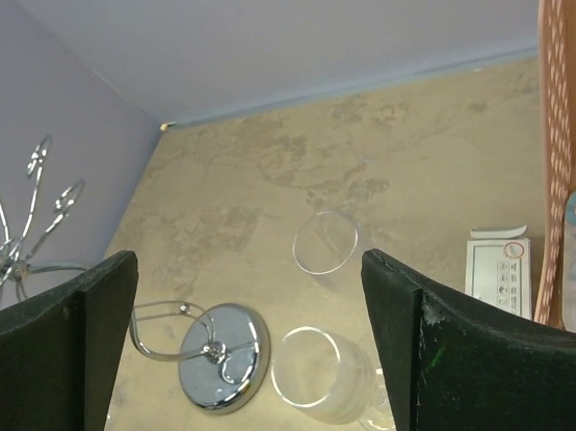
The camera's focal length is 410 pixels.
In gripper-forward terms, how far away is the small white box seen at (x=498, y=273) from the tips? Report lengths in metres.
0.117
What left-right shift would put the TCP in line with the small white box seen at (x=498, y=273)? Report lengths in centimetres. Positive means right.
23.7
